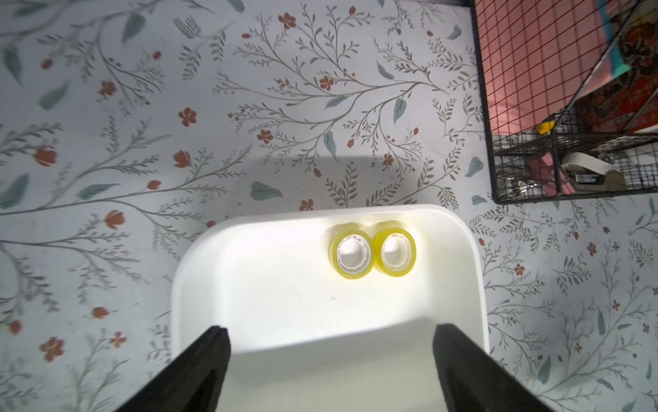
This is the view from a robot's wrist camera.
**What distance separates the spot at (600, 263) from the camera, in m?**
I'd estimate 0.322 metres.

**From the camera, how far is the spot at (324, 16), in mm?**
267 millimetres.

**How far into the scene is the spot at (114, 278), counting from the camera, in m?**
Maybe 0.203 metres.

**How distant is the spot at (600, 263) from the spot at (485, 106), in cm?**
The distance is about 26.5 centimetres.

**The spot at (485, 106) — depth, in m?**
0.296 metres or so.

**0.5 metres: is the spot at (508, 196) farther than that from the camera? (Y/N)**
N

